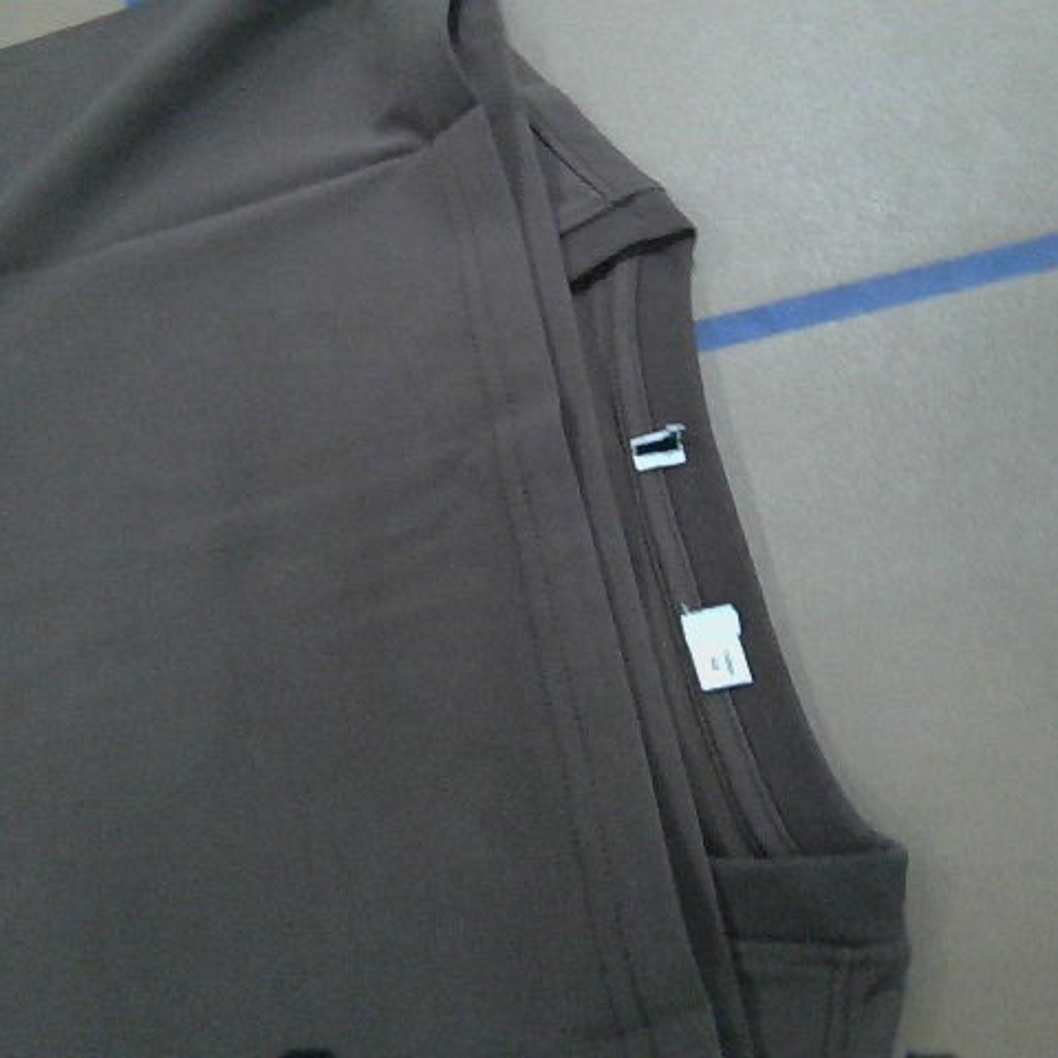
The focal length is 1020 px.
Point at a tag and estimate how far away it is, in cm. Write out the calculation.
Pixel: (713, 629)
Edge pixels: (707, 610), (725, 687)
Span in pixels = √((725 - 707)² + (687 - 610)²) = 79 px
True span ≈ 1.9 cm
Depth = focal length · true span / span in pixels = 1020 · 1.9 / 79 = 24.5 cm
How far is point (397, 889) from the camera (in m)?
0.241
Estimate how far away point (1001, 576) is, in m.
0.237
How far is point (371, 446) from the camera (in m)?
0.284
